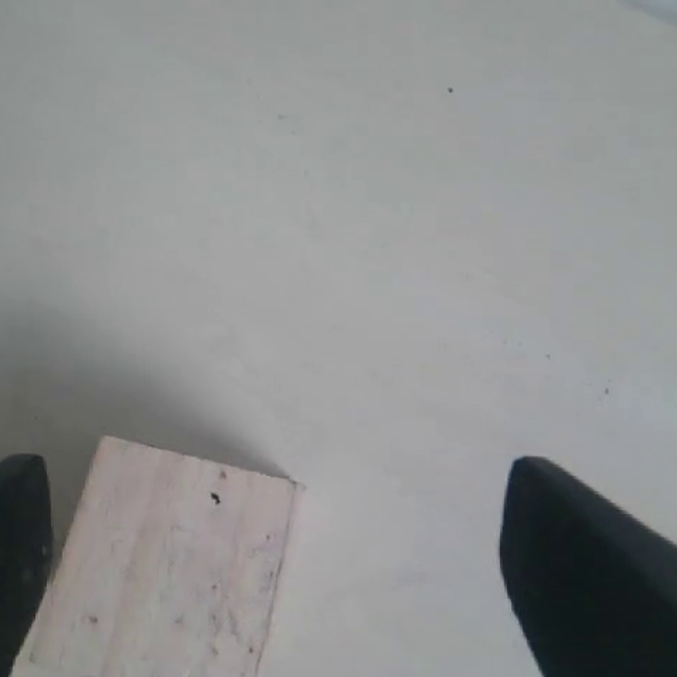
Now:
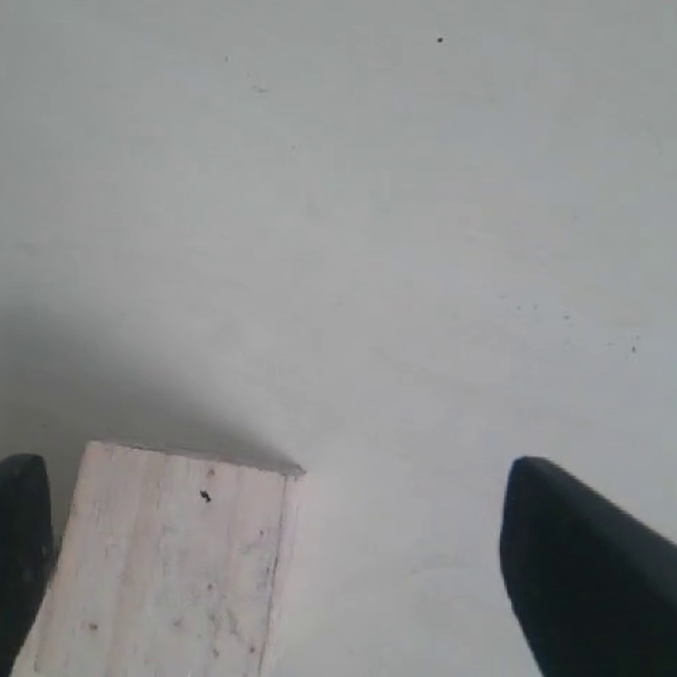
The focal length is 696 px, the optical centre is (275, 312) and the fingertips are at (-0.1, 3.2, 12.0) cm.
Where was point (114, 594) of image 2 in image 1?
[117, 589]
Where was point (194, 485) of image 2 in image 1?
[205, 486]
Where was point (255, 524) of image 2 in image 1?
[262, 529]
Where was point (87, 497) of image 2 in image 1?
[96, 492]
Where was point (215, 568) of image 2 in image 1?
[220, 569]
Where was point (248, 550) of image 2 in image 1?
[253, 553]
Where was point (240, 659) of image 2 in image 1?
[238, 659]
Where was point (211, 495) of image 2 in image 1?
[221, 497]
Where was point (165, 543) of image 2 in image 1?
[171, 541]
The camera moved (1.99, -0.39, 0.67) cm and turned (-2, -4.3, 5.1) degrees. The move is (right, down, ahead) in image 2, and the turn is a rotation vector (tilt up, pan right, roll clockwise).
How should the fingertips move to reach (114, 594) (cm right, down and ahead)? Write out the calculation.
In image 1: (117, 589)
Lens distortion: small
With the camera's turn undone = (117, 589) rotated by (2, 4.3, -5.1) degrees = (196, 568)
Shift in x = 196 - 114 = 82 px
Pixels from centre = 196 - 275 = -79 px
Depth = (focal length * move right - pixels from centre * move ahead) / shift = (696 * 1.99 - (-79) * 0.67) / 82 = (1385.04 - (-52.93)) / 82 = 1437.97 / 82 = 17.5 cm
Right of the camera = (x - centre x) * depth / focal length = (114 - 275) * 17.5 / 696 = -4.0 cm
Down from the camera = (y - centre y) * depth / focal length = (594 - 312) * 17.5 / 696 = 7.1 cm
From the fingertips = (right, down, depth) - fingertips = (-4.0, 7.1, 17.5) - (-0.1, 3.2, 12.0) = (-3.9, 3.9, 5.5) cm
Between the fingers? no
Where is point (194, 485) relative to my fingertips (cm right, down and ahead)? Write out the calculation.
In image 1: (205, 486)
Lens distortion: small
With the camera's turn undone = (205, 486) rotated by (2, 4.3, -5.1) degrees = (272, 463)
Shift in x = 272 - 194 = 78 px
Pixels from centre = 272 - 275 = -3 px
Depth = (focal length * move right - pixels from centre * move ahead) / shift = (696 * 1.99 - (-3) * 0.67) / 78 = (1385.04 - (-2.01)) / 78 = 1387.05 / 78 = 17.8 cm
Right of the camera = (x - centre x) * depth / focal length = (194 - 275) * 17.8 / 696 = -2.1 cm
Down from the camera = (y - centre y) * depth / focal length = (485 - 312) * 17.8 / 696 = 4.4 cm
From the fingertips = (right, down, depth) - fingertips = (-2.1, 4.4, 17.8) - (-0.1, 3.2, 12.0) = (-2.0, 1.2, 5.8) cm
Between the fingers? no
